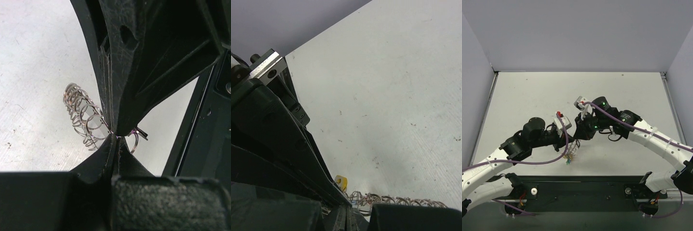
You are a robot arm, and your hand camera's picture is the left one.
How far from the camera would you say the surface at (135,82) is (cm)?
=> 8 centimeters.
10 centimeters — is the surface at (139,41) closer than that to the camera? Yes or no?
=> Yes.
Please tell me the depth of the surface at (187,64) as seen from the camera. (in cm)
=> 10 centimeters.
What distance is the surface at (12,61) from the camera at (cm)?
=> 38 centimeters.
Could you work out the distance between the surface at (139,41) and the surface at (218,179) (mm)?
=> 365 millimeters.
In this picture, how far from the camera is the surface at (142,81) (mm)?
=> 88 millimeters.
